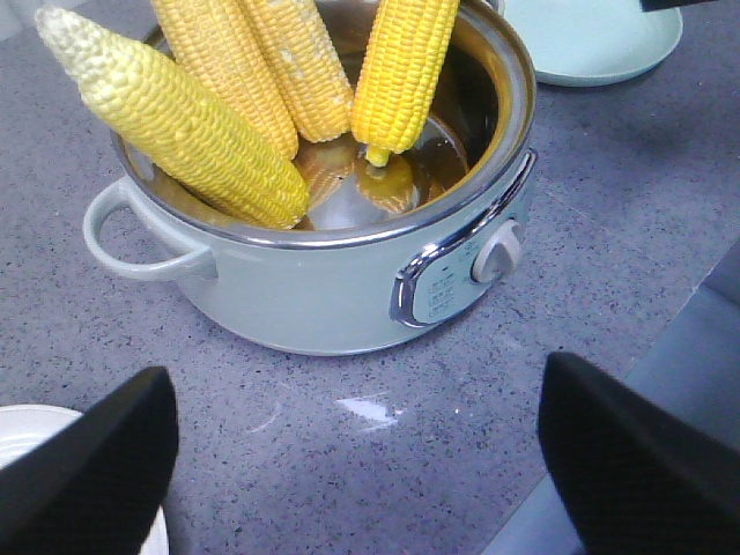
Report the 3D vector pointing from the gripper's fingertips to the cob. Axes: x forward, y left, z up. Units: centimeters. 23.6, 4.2, 17.0
From the spot where the gripper fingertips meet, where is the corn? I want three numbers in centimeters, along the camera axes x forward, y left, z up. 13.6, 8.9, 9.5
